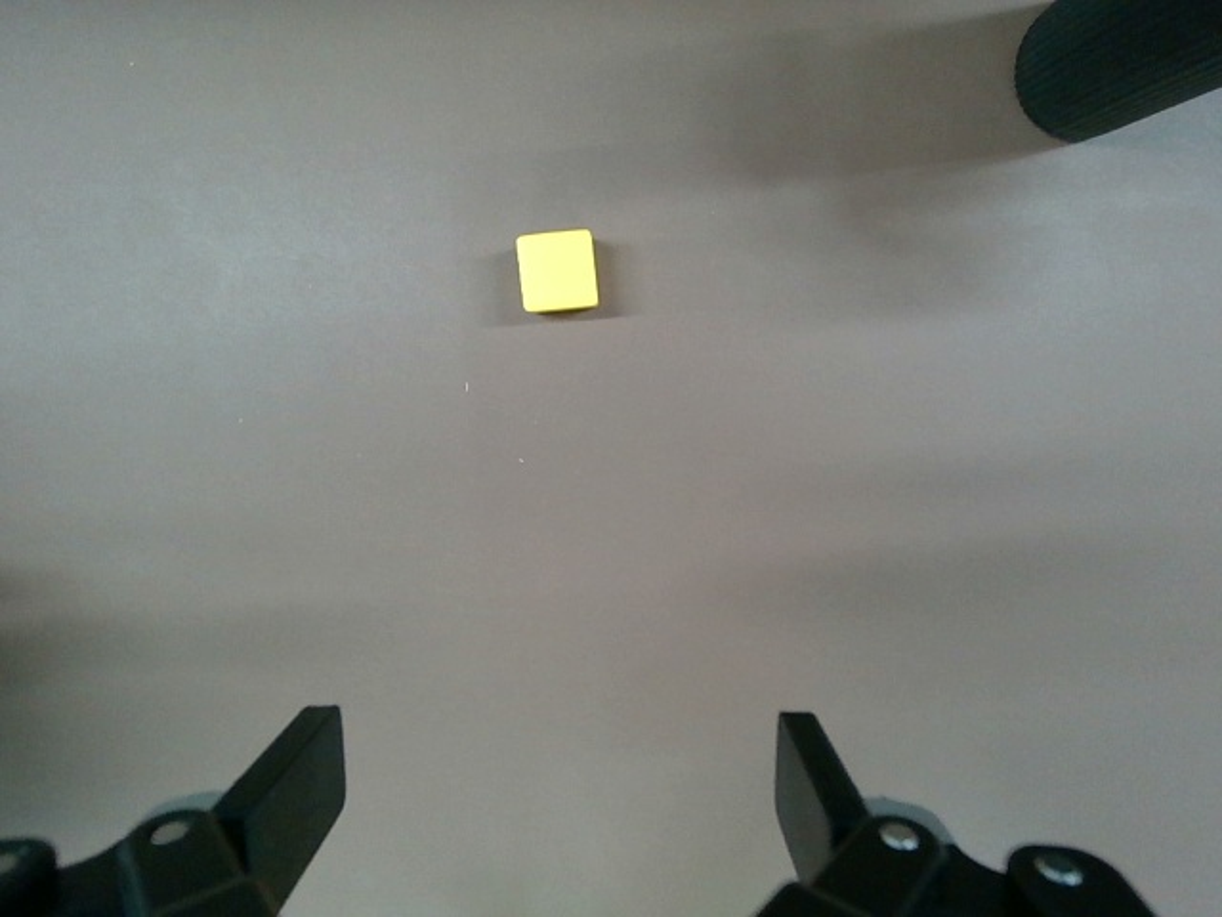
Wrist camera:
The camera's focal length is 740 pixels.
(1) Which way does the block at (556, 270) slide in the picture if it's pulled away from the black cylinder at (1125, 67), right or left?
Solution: left
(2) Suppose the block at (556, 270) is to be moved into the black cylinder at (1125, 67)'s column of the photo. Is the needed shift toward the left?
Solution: no
